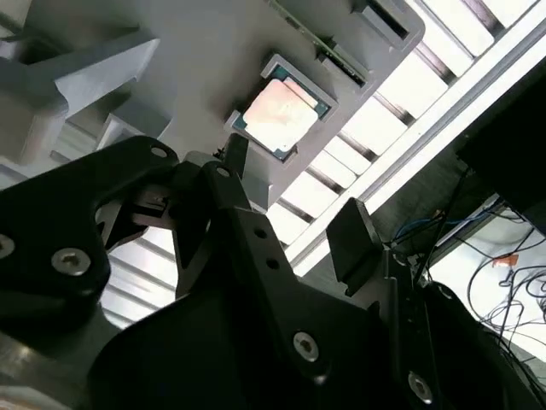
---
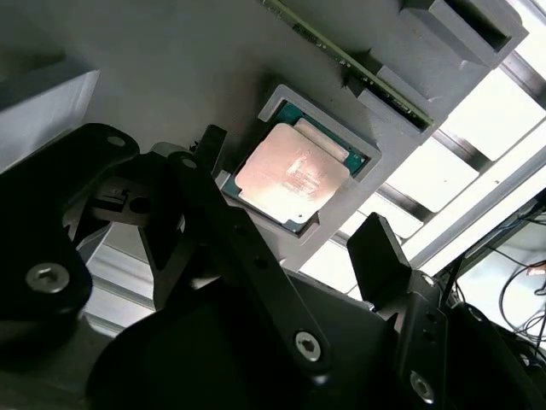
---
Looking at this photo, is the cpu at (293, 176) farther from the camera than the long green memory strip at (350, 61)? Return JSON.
{"answer": true}
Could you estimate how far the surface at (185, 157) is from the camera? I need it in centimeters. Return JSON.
{"answer_cm": 11.1}
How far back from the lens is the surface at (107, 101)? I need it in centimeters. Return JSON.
{"answer_cm": 15.4}
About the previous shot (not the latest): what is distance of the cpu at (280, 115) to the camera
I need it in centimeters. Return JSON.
{"answer_cm": 23.9}
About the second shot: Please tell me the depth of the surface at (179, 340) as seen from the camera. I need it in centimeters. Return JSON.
{"answer_cm": 6.2}
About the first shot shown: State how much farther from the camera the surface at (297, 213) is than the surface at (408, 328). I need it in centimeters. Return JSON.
{"answer_cm": 23.3}
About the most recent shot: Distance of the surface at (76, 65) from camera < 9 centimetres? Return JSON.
{"answer": false}
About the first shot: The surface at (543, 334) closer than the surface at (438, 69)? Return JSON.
{"answer": false}
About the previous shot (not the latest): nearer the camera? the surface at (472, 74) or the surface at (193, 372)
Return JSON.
{"answer": "surface at (193, 372)"}
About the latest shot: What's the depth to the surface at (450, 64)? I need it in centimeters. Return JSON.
{"answer_cm": 14.2}
